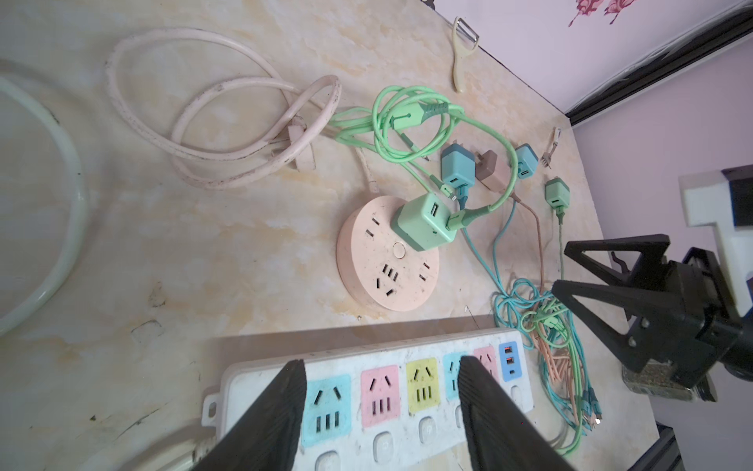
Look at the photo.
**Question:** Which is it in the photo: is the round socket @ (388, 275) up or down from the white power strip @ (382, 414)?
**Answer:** Up.

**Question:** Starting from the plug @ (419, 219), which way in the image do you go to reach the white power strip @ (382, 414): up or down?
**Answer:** Down.

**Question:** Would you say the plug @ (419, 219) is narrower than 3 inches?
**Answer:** Yes.

